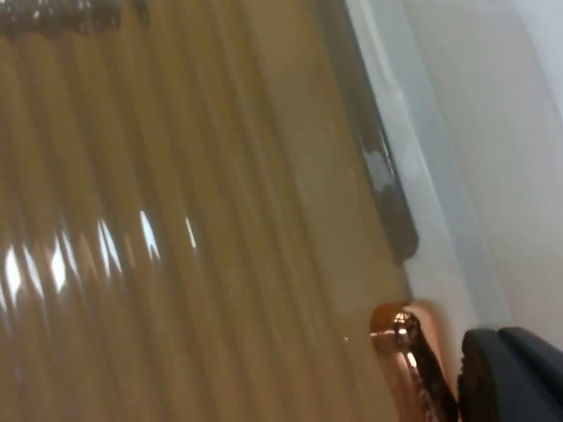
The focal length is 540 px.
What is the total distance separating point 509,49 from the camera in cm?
22.2

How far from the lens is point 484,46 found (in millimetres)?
211

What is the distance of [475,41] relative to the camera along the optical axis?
20.8cm

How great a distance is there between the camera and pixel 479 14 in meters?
0.217

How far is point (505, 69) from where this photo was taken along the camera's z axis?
8.49 inches

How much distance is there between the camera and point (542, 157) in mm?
218
